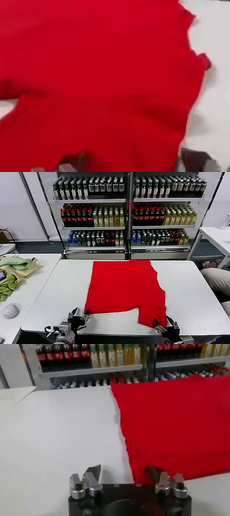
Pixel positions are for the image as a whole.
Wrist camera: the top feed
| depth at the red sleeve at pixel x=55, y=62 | 37.7 cm |
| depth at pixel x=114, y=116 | 28.0 cm |
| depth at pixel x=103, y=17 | 51.4 cm |
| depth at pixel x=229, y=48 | 42.6 cm |
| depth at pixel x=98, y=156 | 23.8 cm |
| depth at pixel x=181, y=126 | 26.5 cm |
